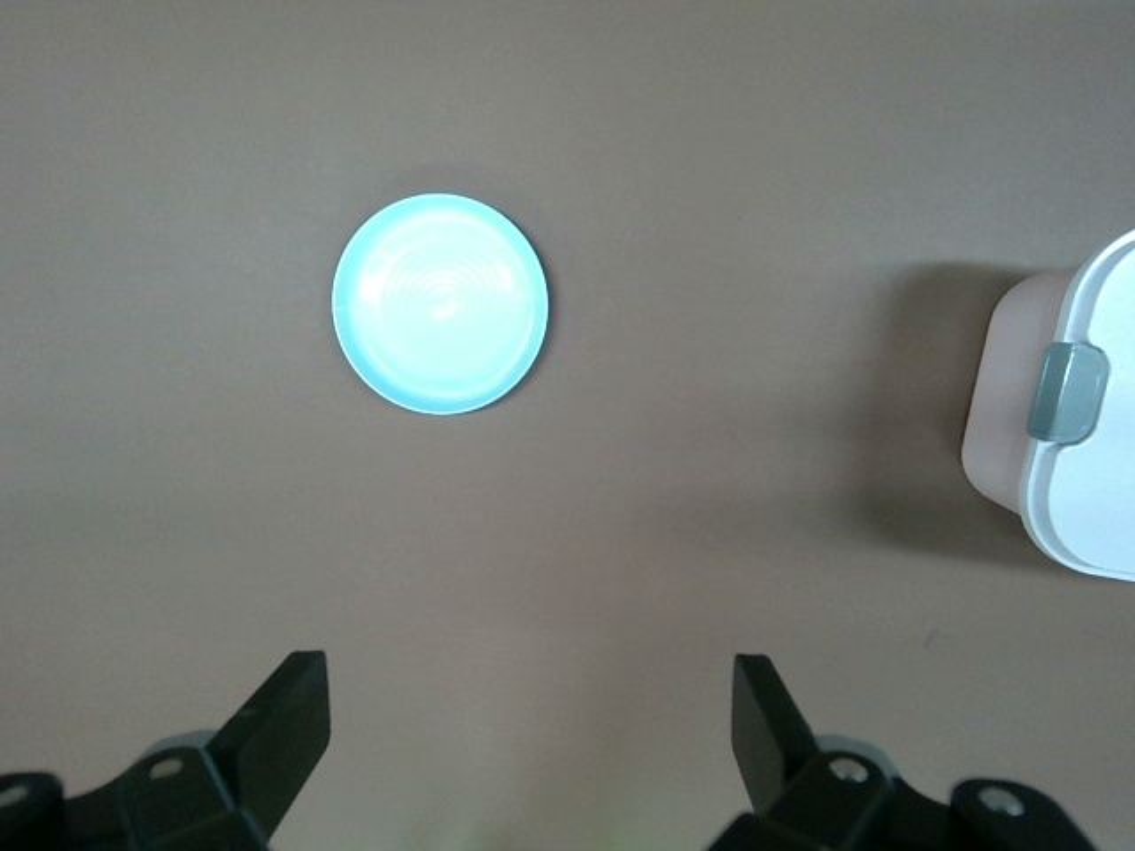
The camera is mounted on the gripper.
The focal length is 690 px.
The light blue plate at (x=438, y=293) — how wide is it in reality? Best guess: 18.4 centimetres.
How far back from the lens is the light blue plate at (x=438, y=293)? Around 59.3 centimetres.
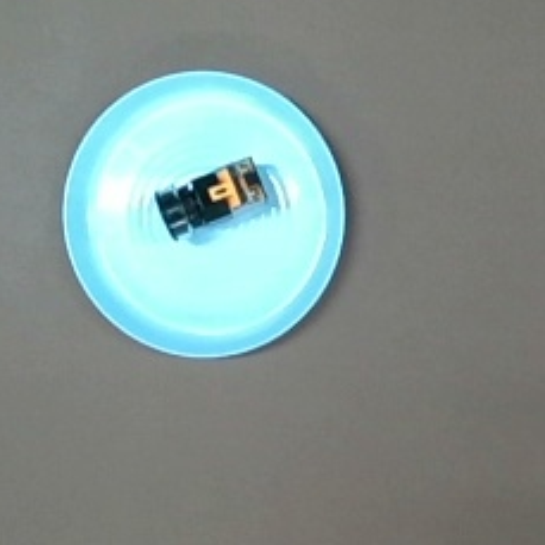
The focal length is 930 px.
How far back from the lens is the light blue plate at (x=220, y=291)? Around 61.5 centimetres.
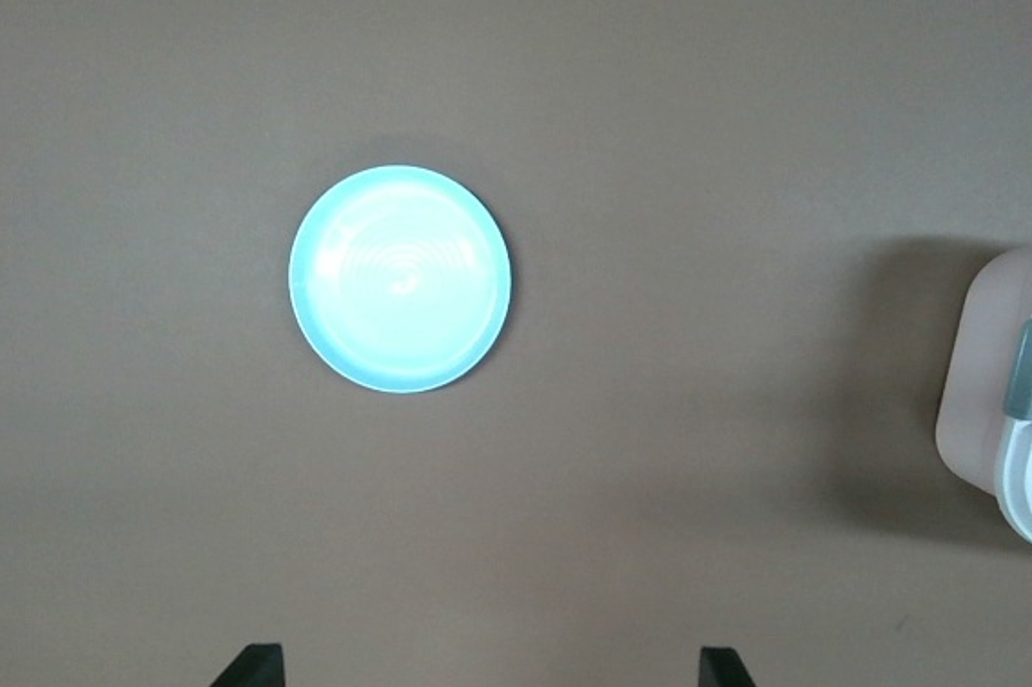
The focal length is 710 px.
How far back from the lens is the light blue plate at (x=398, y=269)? Around 59.0 centimetres.
